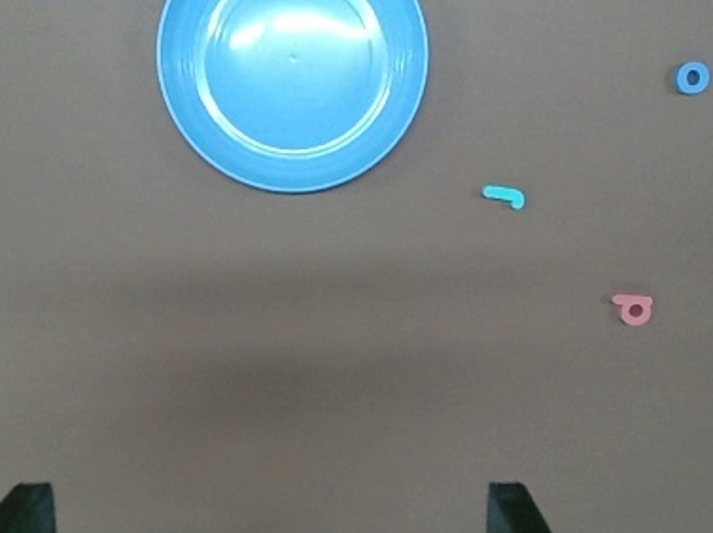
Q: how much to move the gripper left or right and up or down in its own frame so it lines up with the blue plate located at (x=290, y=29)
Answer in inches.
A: Left: 0.5 in; up: 6.8 in.
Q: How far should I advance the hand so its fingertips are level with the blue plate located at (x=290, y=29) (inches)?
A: About 15.8 in.
